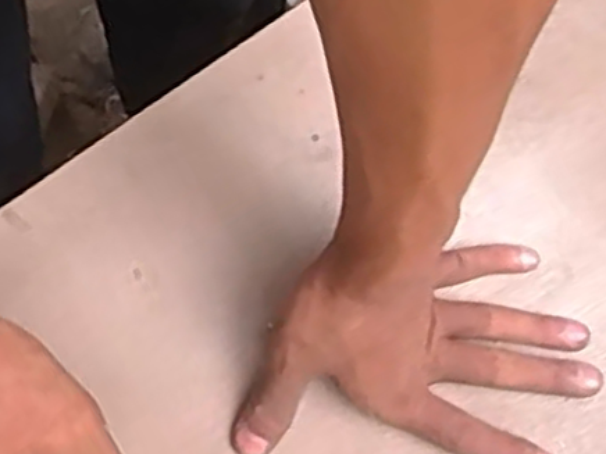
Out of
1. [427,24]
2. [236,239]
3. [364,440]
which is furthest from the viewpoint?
[236,239]

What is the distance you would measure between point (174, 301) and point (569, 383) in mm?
199

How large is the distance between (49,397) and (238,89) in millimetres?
248

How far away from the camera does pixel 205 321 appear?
0.473 metres

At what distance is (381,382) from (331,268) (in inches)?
2.49

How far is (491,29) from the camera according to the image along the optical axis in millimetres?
228

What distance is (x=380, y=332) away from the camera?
392 mm

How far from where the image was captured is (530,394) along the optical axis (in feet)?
1.461

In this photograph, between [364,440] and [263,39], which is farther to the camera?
[263,39]

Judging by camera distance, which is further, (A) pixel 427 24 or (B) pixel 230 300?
(B) pixel 230 300

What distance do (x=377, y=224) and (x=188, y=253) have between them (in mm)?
180

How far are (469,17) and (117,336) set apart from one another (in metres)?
0.301

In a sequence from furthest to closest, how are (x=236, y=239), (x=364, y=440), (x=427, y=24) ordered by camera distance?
(x=236, y=239) > (x=364, y=440) > (x=427, y=24)

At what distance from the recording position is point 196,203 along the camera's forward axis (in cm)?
50.5

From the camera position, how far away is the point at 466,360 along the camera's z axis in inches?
17.32

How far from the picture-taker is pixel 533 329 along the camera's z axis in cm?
44.7

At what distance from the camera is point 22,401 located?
31.9 centimetres

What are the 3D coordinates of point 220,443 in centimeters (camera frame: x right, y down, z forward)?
(-3.7, 10.1, 44.8)

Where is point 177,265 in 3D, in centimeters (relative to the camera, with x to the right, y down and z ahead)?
(-6.4, 1.9, 48.8)

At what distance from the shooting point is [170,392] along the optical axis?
1.503 ft

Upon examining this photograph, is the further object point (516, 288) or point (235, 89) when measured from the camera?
point (235, 89)

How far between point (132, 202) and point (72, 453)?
20.3 centimetres

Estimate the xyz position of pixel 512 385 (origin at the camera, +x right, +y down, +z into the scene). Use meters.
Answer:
(0.100, 0.075, 0.438)
